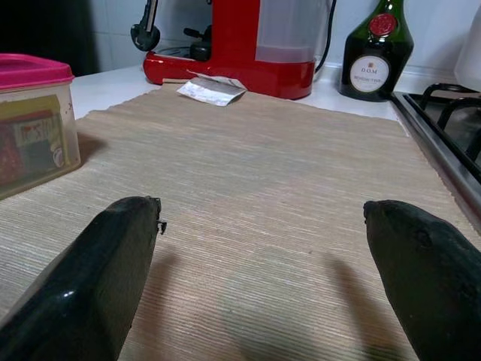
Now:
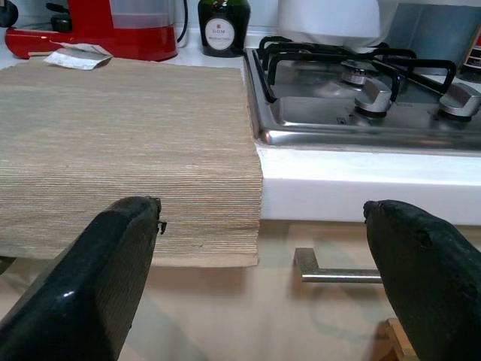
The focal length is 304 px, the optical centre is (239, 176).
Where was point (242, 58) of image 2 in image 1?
[389, 104]
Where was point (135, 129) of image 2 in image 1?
[304, 226]
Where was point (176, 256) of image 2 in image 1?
out of view
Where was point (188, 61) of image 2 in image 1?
[324, 101]
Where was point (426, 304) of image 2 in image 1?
on the gripper
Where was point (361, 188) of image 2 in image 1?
out of view
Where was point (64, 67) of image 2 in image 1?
[196, 100]
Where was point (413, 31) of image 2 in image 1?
out of view
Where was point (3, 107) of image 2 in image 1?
[136, 155]
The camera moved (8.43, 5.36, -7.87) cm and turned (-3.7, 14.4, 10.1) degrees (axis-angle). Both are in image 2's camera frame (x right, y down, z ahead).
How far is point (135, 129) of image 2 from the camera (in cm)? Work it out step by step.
In image 1: (304, 226)
Lens distortion: small
Without the rotation = (304, 226) rotated by (3.7, -14.4, -10.1) degrees = (233, 200)
Shift in x = 233 - 135 = 98 px
Pixels from centre = 233 - 239 = -6 px
Depth = (focal length * move right - pixels from centre * move ahead) / shift = (304 * 8.43 - (-6) * (-7.87)) / 98 = (2562.72 - 47.22) / 98 = 2515.5 / 98 = 25.7 cm
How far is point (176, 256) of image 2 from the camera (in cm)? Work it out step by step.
In image 1: out of view, so can't triangulate
Depth by eye ~ 21.5 cm
